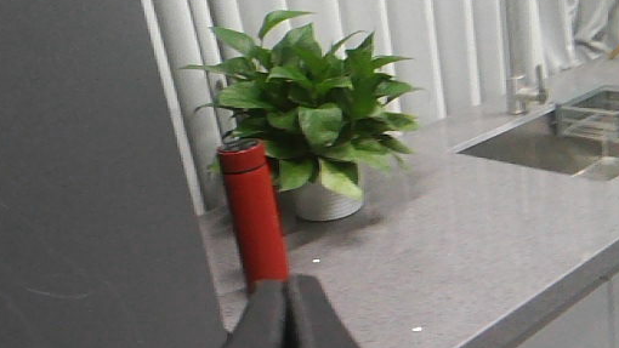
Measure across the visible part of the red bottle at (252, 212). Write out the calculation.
True size ≈ 6.4 cm
Edge pixels: (232, 217), (277, 207)
Size in the image = √((277 − 232)² + (217 − 207)²) = 46 px
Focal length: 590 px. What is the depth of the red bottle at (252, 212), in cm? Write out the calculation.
Depth = focal length × true size ÷ size in the image = 590 × 6.4 ÷ 46 = 82.1 cm
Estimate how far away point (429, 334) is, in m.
0.71
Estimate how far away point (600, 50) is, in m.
1.93
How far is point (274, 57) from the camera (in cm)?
103.8
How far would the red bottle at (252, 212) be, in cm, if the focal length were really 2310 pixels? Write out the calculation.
Depth = focal length × true size ÷ size in the image = 2310 × 6.4 ÷ 46 = 321.4 cm
